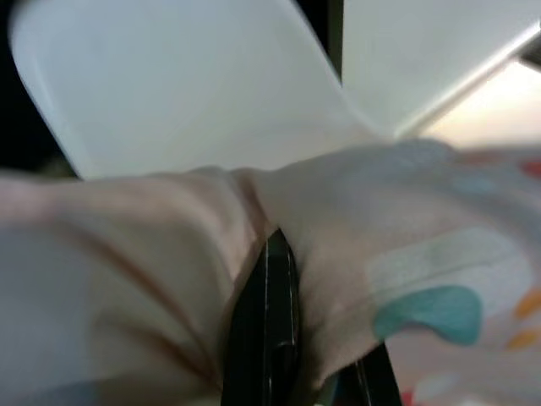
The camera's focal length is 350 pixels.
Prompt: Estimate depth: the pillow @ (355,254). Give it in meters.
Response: 0.076

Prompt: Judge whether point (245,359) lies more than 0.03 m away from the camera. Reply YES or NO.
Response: YES

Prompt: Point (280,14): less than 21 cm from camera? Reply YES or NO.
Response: NO

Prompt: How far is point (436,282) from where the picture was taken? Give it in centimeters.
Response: 6.8

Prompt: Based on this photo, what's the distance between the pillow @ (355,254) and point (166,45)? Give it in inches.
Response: 12.5

